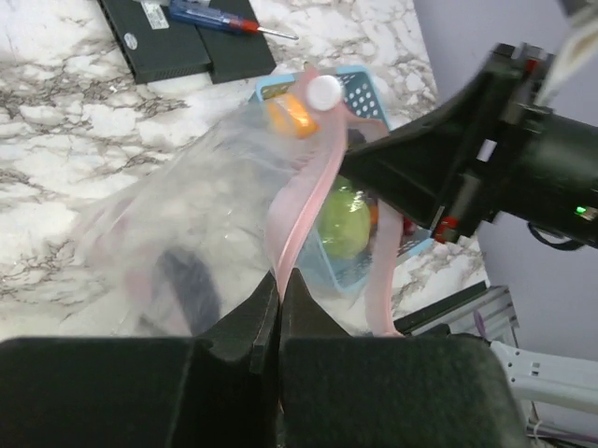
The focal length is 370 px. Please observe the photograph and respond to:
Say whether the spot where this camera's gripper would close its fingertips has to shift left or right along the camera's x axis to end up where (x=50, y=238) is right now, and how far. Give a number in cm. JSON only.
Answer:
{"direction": "left", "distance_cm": 26.1}

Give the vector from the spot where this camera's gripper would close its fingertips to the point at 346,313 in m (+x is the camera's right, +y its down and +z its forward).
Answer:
(0.075, 0.112, 0.419)

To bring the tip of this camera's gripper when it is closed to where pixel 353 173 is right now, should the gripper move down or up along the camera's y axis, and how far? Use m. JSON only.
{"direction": "up", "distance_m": 0.058}

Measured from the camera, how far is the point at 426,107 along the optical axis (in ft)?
2.497

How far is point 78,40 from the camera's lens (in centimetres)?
43.2

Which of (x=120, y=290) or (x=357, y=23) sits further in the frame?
(x=357, y=23)

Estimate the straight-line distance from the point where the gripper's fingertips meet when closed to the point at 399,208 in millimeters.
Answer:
120

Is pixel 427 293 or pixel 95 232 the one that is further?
pixel 427 293

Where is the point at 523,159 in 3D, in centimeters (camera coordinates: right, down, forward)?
(10.8, -3.4, 17.7)

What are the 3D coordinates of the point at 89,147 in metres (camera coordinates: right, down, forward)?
(-0.246, -0.094, 0.419)

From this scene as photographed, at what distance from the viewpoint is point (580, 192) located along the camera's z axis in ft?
0.563

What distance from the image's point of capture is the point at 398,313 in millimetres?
625

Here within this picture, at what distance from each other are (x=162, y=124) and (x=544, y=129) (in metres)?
0.425

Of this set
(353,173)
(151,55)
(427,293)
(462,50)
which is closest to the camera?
(353,173)

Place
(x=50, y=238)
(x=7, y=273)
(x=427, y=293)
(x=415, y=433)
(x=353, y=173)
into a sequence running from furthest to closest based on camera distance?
(x=427, y=293) > (x=50, y=238) > (x=7, y=273) > (x=353, y=173) > (x=415, y=433)

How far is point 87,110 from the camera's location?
425 millimetres

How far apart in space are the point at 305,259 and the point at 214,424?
1.540ft

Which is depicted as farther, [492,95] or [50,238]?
[50,238]

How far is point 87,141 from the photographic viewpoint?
1.376ft

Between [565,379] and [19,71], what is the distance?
696 millimetres

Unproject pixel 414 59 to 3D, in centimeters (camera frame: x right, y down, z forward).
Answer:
(23.7, -35.8, 76.8)

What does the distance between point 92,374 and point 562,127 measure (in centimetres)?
21.4

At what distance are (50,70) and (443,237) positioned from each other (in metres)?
0.457

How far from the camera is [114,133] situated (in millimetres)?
436

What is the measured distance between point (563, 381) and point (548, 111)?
383mm

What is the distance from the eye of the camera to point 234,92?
53.0cm

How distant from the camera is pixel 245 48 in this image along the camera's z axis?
0.524 meters
